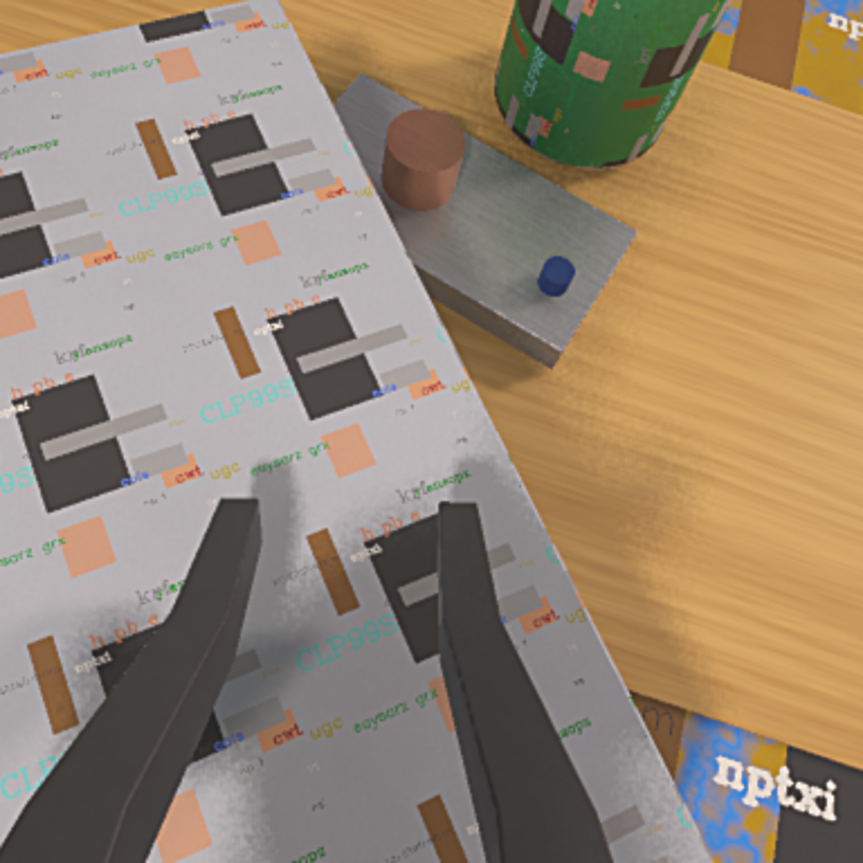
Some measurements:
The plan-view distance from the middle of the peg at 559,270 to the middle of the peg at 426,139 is 6 cm.
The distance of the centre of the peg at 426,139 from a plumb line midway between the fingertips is 15 cm.
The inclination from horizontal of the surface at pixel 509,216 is 0 degrees.
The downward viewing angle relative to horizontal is 66 degrees.
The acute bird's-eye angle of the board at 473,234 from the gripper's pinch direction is 31 degrees.
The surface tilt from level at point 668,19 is 90 degrees.
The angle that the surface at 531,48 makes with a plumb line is 0 degrees.
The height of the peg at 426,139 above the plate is 2 cm.
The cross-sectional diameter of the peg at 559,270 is 1 cm.
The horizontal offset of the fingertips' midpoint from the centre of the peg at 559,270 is 13 cm.
